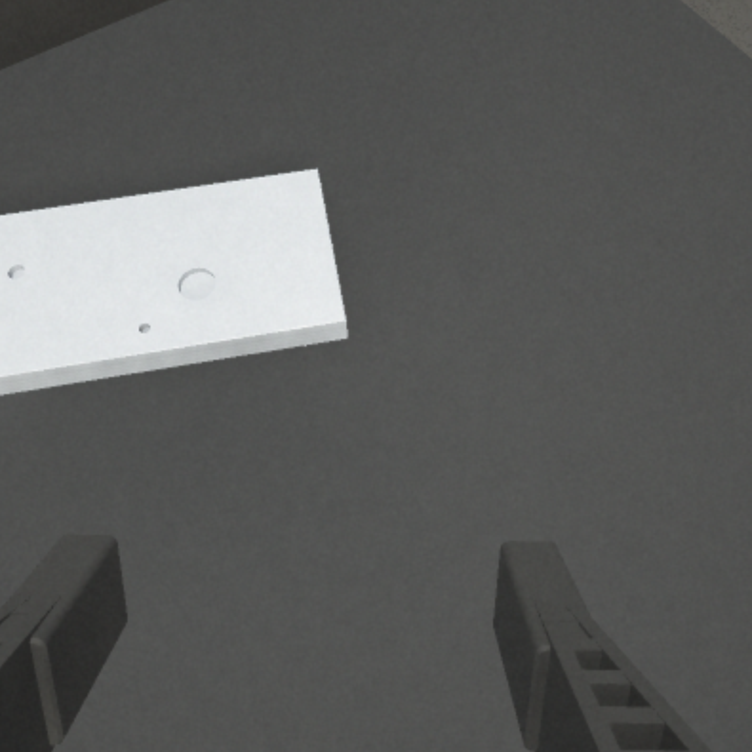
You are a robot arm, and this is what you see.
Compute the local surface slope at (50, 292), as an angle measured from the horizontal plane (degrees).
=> 0
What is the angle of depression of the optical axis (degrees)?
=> 65
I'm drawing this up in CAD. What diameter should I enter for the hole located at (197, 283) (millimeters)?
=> 16
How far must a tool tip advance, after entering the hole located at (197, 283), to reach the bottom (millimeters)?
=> 3
